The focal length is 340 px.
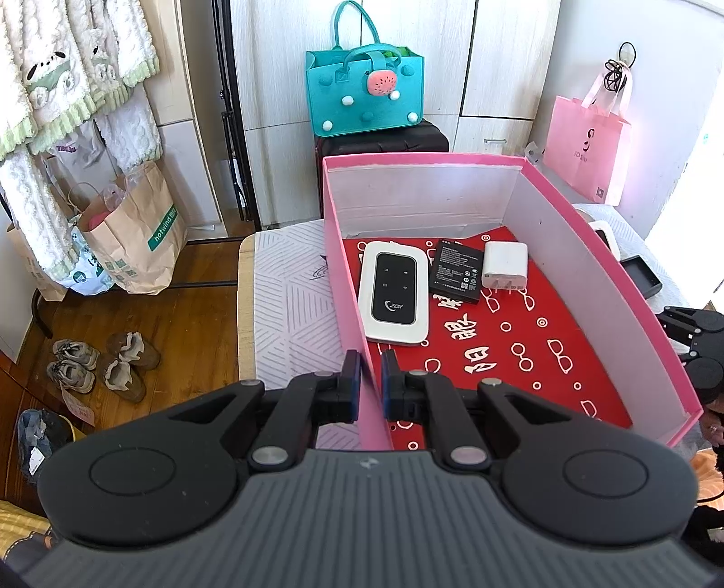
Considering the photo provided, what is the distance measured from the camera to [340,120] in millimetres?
770

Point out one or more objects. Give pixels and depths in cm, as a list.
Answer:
- black battery pack (456,271): 30.4 cm
- box (606,281): 21.8 cm
- white charger (504,266): 28.6 cm
- white router (392,295): 27.6 cm

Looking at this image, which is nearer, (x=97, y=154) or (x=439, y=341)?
(x=439, y=341)

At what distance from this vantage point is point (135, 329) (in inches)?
39.03

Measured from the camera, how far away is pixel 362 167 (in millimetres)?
276

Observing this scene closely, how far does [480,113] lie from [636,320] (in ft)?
3.478

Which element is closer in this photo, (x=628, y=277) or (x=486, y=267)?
(x=628, y=277)

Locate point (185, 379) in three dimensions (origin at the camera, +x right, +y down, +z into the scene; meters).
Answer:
(-0.560, 0.311, 0.903)

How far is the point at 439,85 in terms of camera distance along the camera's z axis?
3.027 ft

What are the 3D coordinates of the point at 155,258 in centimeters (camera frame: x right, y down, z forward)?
(-62.7, -6.3, 86.2)

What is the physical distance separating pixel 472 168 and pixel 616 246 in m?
0.219

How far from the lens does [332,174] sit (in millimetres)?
275

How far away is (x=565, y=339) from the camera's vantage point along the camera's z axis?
0.249 metres

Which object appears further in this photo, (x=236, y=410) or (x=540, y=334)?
(x=540, y=334)

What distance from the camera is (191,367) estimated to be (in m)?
0.929

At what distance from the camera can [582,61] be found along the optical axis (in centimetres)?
77.3

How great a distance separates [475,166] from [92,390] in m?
1.240

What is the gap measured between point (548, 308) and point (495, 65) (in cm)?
99.3
